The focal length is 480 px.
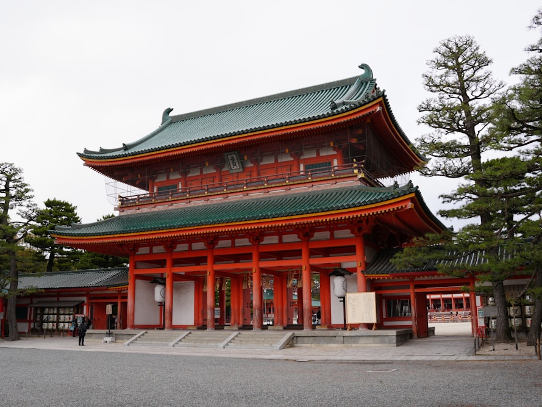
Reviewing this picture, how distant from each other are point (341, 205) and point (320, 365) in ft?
24.9

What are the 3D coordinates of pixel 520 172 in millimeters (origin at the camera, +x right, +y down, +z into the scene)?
(8793, -1094, 16778)

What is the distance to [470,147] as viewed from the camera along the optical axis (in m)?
20.2

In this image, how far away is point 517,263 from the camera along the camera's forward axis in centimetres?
1576

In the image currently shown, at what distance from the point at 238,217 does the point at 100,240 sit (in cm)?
854

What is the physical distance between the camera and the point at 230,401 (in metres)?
9.67

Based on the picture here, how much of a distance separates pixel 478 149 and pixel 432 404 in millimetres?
14229

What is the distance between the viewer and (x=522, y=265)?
18356 mm

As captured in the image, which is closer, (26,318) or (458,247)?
(458,247)

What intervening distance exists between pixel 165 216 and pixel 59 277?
1506 cm

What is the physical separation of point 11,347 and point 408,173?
25.6 metres

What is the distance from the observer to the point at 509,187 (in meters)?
18.3

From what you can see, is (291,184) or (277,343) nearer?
(277,343)

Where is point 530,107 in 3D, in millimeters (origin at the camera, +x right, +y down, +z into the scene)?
(8062, -2990, 14799)

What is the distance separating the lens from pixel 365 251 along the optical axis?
2340cm

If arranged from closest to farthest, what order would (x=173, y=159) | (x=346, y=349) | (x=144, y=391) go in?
(x=144, y=391), (x=346, y=349), (x=173, y=159)

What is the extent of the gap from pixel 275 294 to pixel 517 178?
14.5 m

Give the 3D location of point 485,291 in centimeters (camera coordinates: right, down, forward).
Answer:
(786, 324, 1750)

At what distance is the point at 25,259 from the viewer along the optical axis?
3250 centimetres

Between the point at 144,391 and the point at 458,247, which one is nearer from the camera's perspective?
the point at 144,391

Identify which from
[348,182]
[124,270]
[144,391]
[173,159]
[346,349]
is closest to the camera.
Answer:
[144,391]

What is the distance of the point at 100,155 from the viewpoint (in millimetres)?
30090

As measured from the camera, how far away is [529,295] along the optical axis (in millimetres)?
18273
